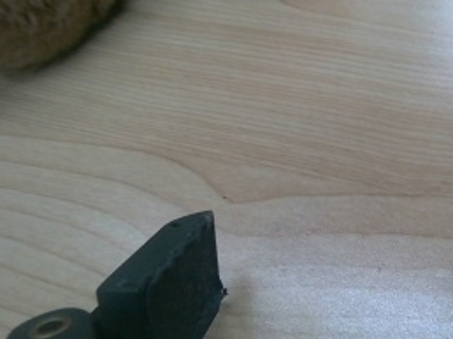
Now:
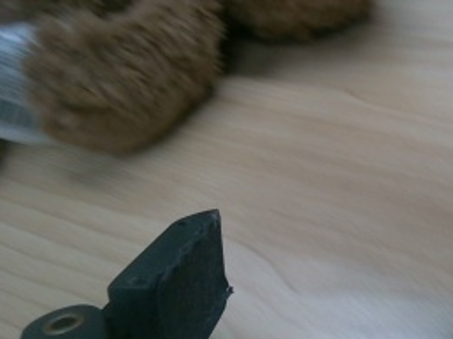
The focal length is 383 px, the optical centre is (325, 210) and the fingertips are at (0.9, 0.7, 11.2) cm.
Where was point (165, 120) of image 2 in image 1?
[70, 35]
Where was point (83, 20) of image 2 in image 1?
out of view
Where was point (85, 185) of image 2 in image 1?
out of view
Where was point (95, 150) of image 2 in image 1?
out of view
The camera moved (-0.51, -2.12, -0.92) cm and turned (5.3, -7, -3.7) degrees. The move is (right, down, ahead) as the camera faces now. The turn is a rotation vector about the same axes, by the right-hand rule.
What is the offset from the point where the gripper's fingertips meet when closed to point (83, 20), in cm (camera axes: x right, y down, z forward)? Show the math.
In image 1: out of view, so can't triangulate
Depth ≈ 15.6 cm
Right of the camera ≈ -10.0 cm
Down from the camera ≈ -7.8 cm
Offset = (right, down, depth) − fingertips = (-10.0, -7.8, 15.6) − (0.9, 0.7, 11.2) = (-10.9, -8.5, 4.4) cm
Between the fingers? no
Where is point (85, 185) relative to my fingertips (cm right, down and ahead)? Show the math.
In image 1: out of view, so can't triangulate
Depth ≈ 18.0 cm
Right of the camera = (x − centre x) × depth / focal length = (85 − 325) × 18.0 / 383 = -11.3 cm
Down from the camera = (y − centre y) × depth / focal length = (185 − 210) × 18.0 / 383 = -1.2 cm
Offset = (right, down, depth) − fingertips = (-11.3, -1.2, 18.0) − (0.9, 0.7, 11.2) = (-12.2, -1.9, 6.8) cm
Between the fingers? no
